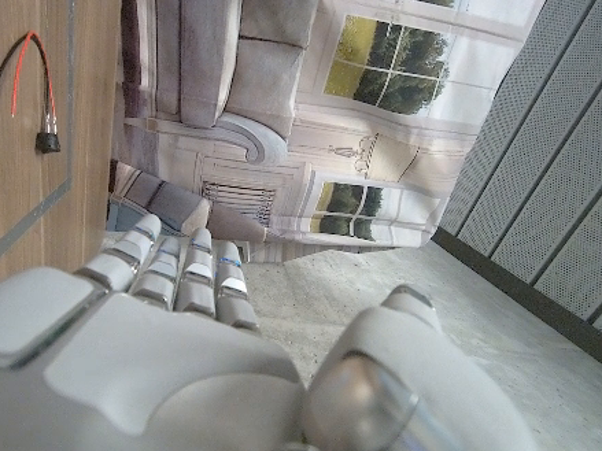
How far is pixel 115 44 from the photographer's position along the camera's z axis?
1.780ft

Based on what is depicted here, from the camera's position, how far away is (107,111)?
546 mm

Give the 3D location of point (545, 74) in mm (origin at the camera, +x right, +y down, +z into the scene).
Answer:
(957, -553, 1433)

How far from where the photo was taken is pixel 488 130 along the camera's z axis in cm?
159.1

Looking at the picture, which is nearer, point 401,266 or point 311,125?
point 311,125

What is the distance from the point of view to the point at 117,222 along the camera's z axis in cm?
70.2

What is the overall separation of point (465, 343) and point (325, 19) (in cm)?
83.4

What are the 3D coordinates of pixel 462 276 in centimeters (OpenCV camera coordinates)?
(69.2, 21.1, 146.1)

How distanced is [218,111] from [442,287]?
3.327 ft

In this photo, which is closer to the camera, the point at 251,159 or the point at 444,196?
the point at 251,159

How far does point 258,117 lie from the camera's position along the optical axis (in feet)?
2.35

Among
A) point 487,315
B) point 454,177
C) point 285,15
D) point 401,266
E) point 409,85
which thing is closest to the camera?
point 285,15

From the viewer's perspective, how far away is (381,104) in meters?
0.76

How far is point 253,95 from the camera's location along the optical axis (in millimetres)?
702

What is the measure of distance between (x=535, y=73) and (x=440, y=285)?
3.031 feet

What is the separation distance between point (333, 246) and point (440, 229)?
110.2 centimetres

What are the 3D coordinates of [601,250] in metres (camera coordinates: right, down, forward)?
(0.992, 0.083, 1.203)

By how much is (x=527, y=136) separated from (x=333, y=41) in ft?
3.78

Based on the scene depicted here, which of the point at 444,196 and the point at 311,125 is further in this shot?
the point at 444,196

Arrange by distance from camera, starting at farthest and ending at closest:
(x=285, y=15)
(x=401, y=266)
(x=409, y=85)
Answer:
(x=401, y=266)
(x=409, y=85)
(x=285, y=15)

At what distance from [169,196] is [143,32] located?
312 mm

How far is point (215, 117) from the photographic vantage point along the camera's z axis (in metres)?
0.68

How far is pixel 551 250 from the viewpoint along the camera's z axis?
1321 mm
